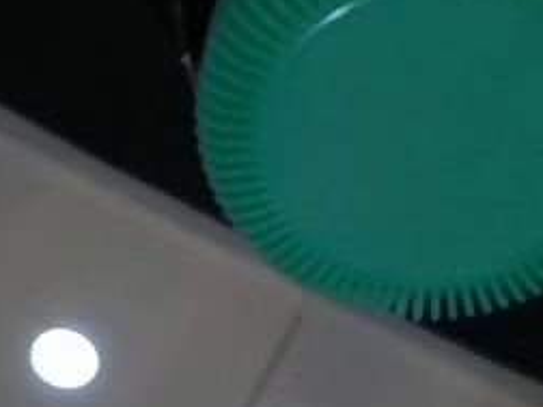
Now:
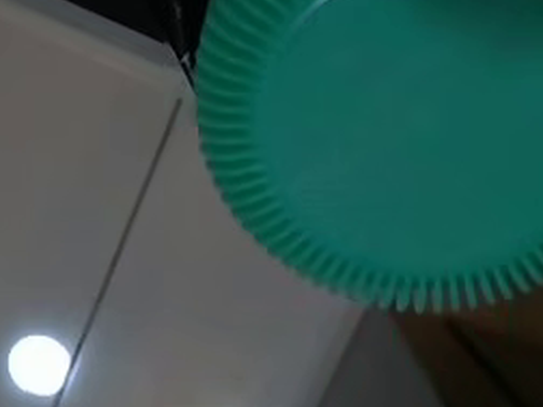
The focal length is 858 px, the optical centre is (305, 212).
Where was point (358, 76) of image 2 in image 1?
moved
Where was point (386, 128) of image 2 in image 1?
moved
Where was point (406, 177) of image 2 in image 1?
moved
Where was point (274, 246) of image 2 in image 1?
on the gripper
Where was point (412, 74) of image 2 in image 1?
moved
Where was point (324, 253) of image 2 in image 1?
on the gripper
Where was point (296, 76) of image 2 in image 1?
moved
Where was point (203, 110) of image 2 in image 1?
on the gripper
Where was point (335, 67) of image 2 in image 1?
moved
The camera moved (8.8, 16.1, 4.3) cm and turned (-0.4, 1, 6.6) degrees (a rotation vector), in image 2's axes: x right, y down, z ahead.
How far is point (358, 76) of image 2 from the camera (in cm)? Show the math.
Match in image 1: it moved, so can't triangulate
Depth by eye: about 6.4 cm
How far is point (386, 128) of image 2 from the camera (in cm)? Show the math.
Match in image 1: it moved, so can't triangulate
Depth by eye: about 6.6 cm
